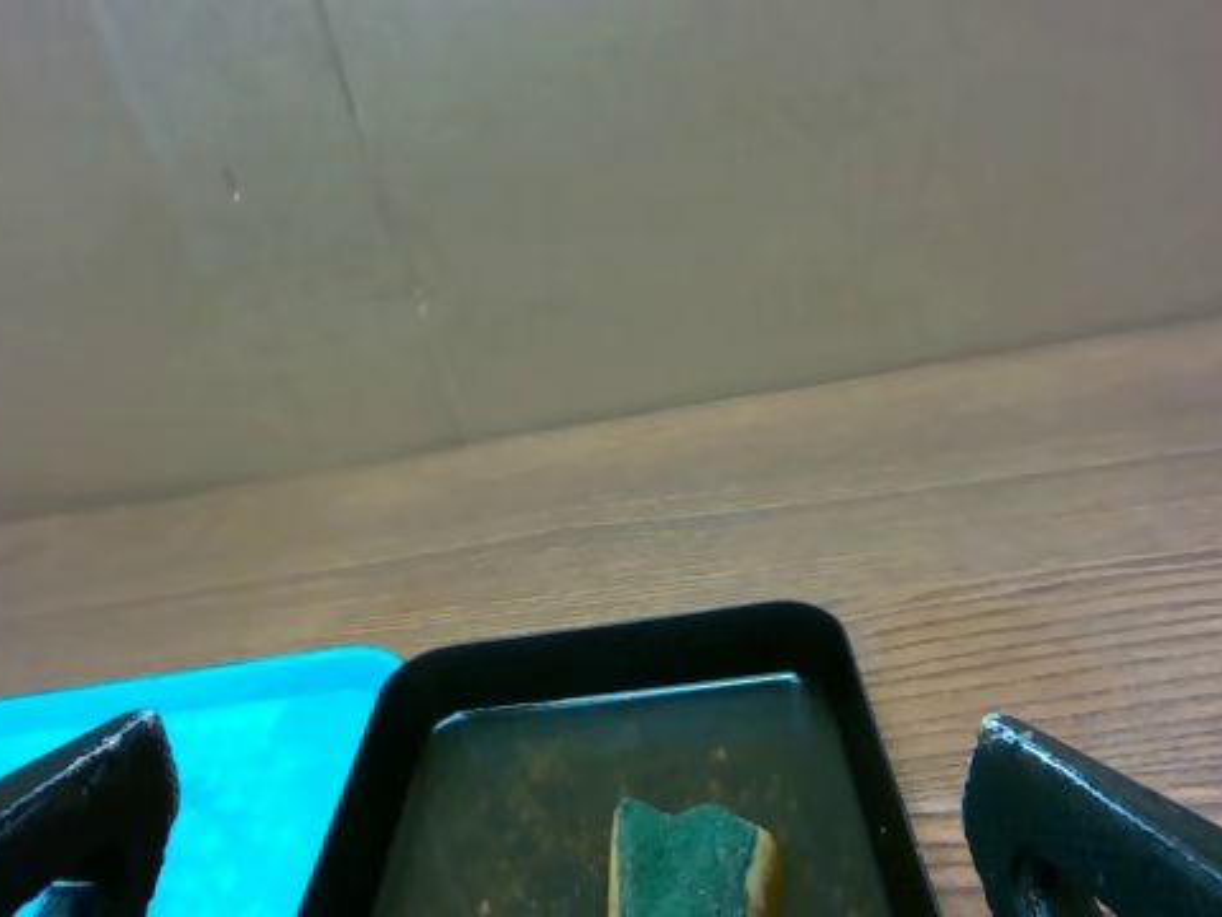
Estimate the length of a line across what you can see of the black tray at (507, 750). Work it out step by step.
True size ≈ 19.0 cm
Opposite edges: (357, 759), (887, 759)
Size in pixels = 887 - 357 = 530 px
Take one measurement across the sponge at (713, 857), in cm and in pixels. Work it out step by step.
True size ≈ 5.1 cm
Opposite edges: (612, 857), (777, 857)
Size in pixels = 777 - 612 = 165 px
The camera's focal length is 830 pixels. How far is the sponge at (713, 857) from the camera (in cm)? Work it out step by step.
Distance from the camera = focal length * true size / size in pixels = 830 * 5.1 / 165 = 25.7 cm
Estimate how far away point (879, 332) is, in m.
0.59
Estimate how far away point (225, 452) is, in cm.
68.0
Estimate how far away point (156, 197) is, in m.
0.58
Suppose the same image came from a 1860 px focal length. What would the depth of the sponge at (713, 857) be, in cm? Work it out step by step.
Distance from the camera = focal length * true size / size in pixels = 1860 * 5.1 / 165 = 57.5 cm
